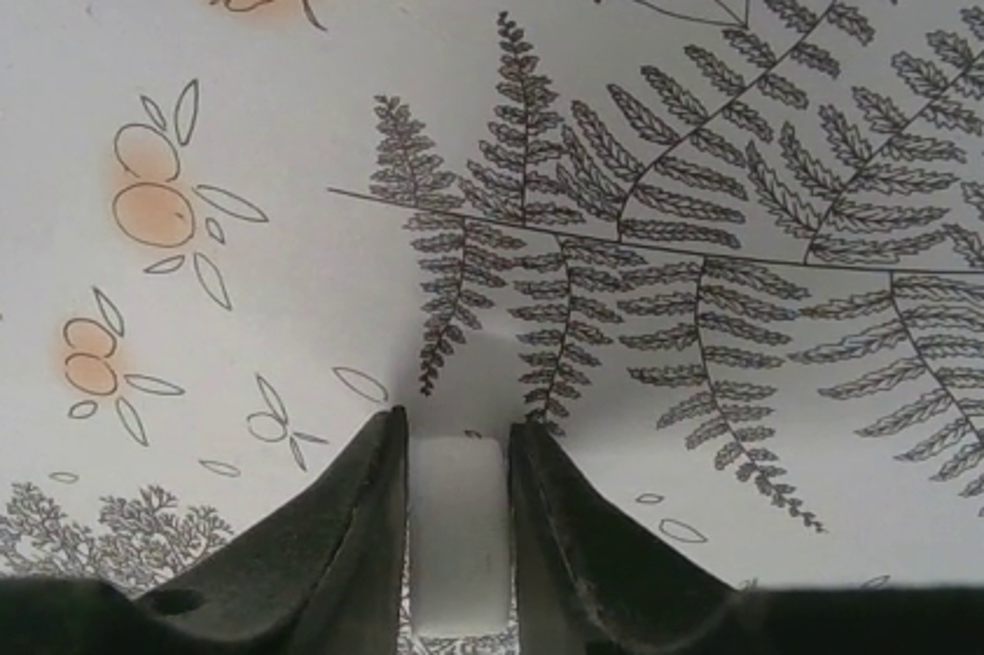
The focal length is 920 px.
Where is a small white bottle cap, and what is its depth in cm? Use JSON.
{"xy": [459, 543], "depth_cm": 14.4}
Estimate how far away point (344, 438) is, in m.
0.156
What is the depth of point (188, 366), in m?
0.153
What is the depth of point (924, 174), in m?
0.115
